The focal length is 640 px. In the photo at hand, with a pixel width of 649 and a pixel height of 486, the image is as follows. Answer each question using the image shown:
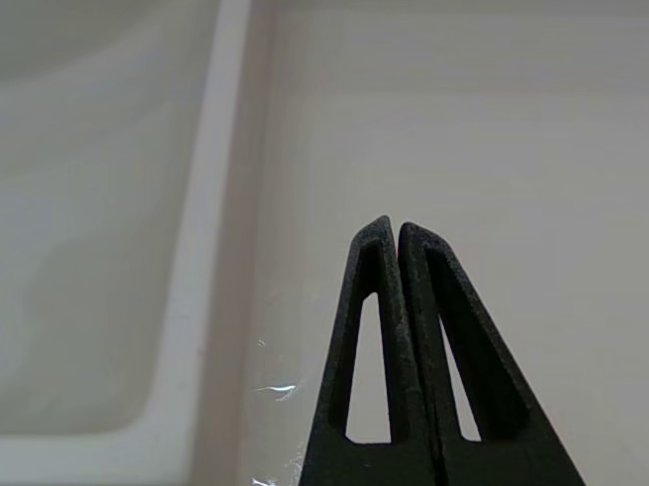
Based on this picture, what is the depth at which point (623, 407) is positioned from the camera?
0.256m

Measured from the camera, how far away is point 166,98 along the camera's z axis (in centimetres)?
37.2

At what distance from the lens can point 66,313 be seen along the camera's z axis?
0.326 m

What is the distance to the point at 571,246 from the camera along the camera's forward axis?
30.2cm

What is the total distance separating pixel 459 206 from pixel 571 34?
0.520ft

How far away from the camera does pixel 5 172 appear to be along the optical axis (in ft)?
1.300

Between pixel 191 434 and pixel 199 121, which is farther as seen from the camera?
pixel 199 121

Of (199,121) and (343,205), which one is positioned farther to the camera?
(343,205)

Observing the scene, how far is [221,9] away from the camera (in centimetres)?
32.4

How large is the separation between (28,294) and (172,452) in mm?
185

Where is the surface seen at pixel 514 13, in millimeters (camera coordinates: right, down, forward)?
(121, -146, 403)

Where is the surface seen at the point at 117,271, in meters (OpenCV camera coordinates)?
(-0.105, 0.015, 0.329)

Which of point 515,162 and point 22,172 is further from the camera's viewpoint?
point 22,172

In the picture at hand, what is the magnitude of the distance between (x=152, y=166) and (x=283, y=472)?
186 millimetres

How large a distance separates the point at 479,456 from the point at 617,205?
0.276 m

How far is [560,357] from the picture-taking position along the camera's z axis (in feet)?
0.885

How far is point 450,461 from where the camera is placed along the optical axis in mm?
74
